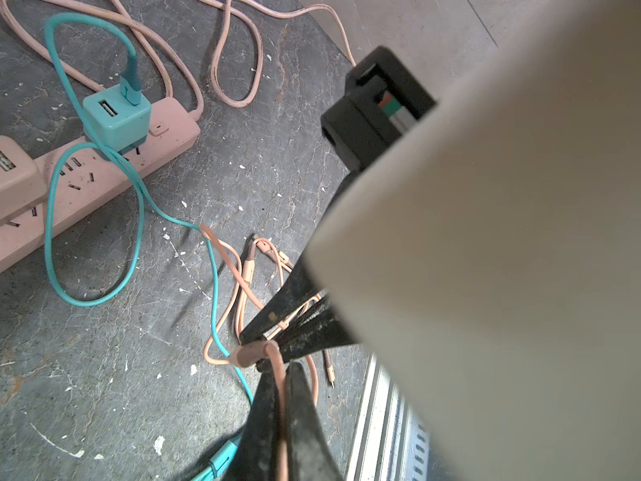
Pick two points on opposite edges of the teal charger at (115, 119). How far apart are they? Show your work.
True span ≈ 4.4 cm
Opposite edges: (93, 131), (149, 102)
Apparent span = √((149 - 93)² + (131 - 102)²) = 63 px
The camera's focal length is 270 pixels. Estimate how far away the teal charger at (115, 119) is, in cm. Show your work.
Depth = focal length · true span / apparent span = 270 · 4.4 / 63 = 18.9 cm
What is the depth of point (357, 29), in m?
0.55
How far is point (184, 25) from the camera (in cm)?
33.7
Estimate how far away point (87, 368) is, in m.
0.20
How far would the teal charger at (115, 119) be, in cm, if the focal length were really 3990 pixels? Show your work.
Depth = focal length · true span / apparent span = 3990 · 4.4 / 63 = 278.7 cm
